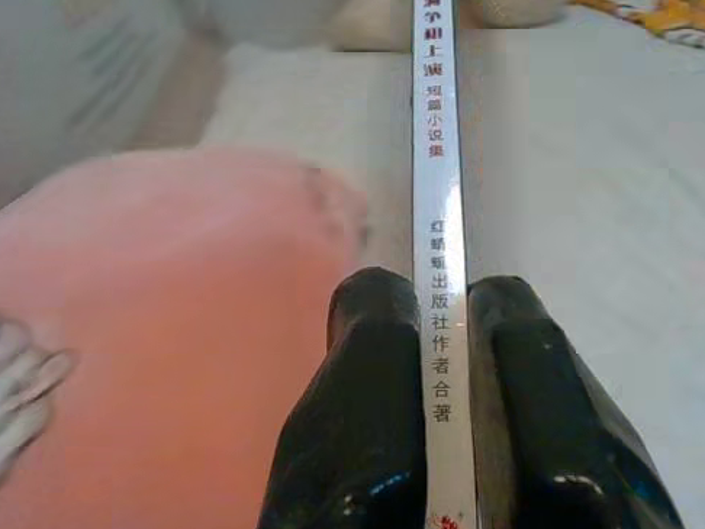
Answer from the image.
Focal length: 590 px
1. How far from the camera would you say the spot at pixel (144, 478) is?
Approx. 220 millimetres
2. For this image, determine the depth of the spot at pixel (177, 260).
Approx. 308 millimetres
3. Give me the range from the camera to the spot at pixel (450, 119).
Approx. 108 millimetres
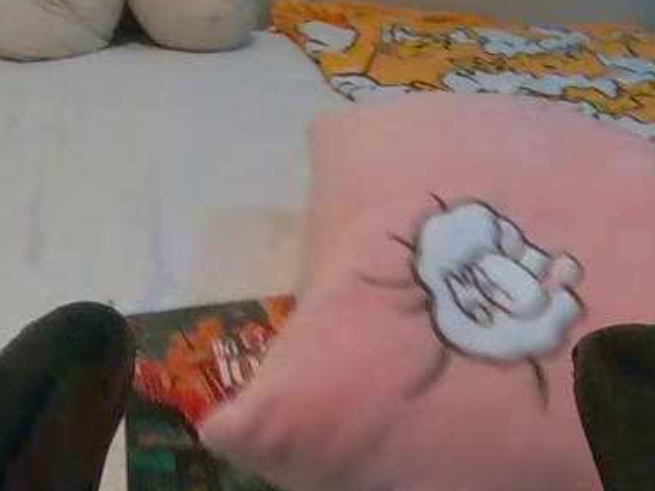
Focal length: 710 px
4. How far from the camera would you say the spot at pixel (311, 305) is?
Approx. 295 millimetres
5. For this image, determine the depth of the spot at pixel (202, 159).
Approx. 711 millimetres
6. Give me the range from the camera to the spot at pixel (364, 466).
Approx. 249 millimetres
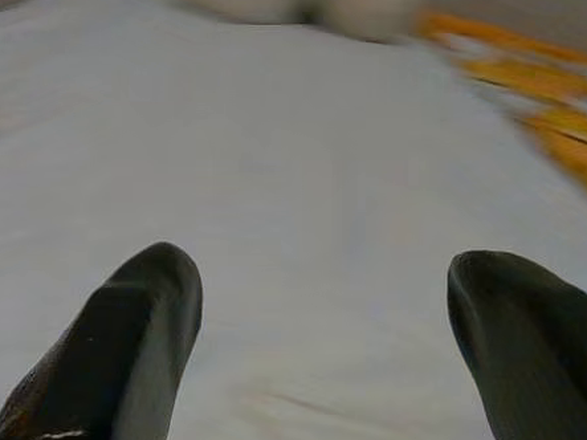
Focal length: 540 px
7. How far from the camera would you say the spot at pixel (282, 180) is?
Approx. 478 millimetres
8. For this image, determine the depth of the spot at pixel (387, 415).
Approx. 277 millimetres
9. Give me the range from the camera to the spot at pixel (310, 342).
Approx. 311 millimetres
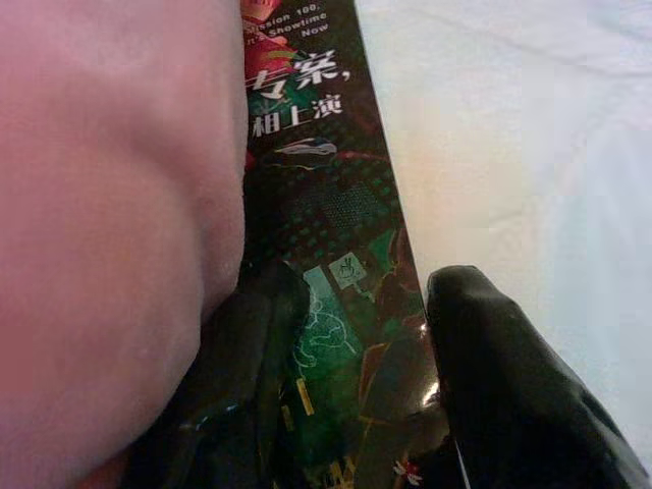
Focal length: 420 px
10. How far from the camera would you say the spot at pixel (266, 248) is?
Approx. 112 millimetres
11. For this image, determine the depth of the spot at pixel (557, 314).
Approx. 115 millimetres
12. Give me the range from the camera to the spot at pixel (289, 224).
Approx. 114 millimetres
